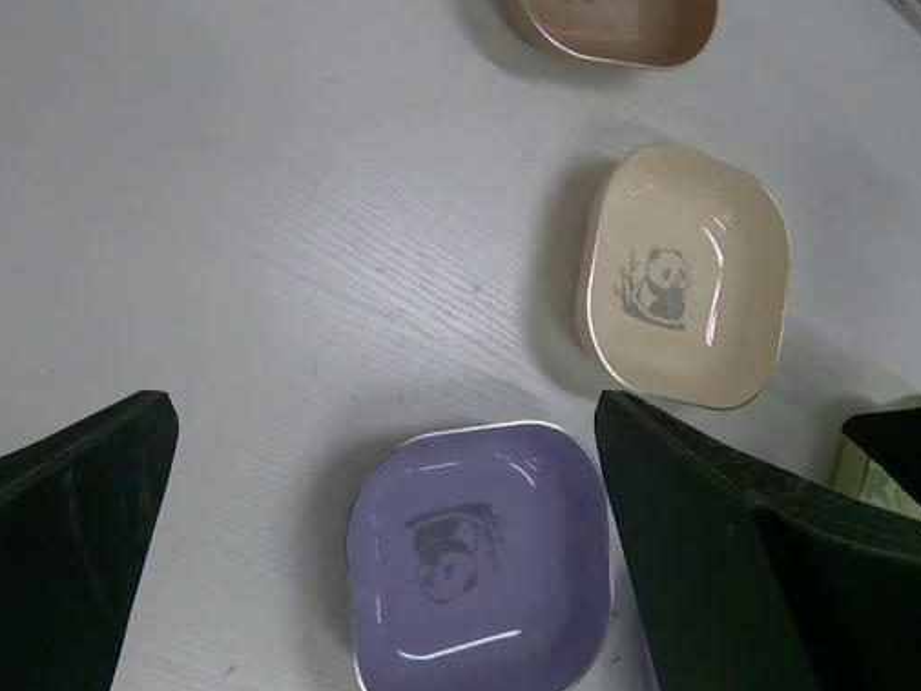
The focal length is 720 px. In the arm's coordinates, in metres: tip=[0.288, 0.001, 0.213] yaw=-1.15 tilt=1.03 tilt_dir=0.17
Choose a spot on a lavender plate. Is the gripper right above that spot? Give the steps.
Lavender plate: at (478, 573)
Where the gripper would land: (236, 397)
Gap right in the image ≈ 0.128 m
Gap up in the image ≈ -0.094 m
Image right, in the arm's axes = (cos(yaw), sin(yaw)) = (cos(-1.15), sin(-1.15)) = (0.408, -0.913)
Image up, in the arm's axes = (-sin(yaw), cos(yaw)) = (0.913, 0.408)
Move = gap right · image right + gap up · image up = 0.128 · (0.408, -0.913) + (-0.094) · (0.913, 0.408) = (-0.034, -0.155) m
Target = tip + move = (0.288, 0.001) + (-0.034, -0.155) = (0.254, -0.154) m
Distance to move = √((-0.034)² + (-0.155)²) = 0.159 m
Lined up (within 0.02 m)? 0.159 ≥ 0.02, so no
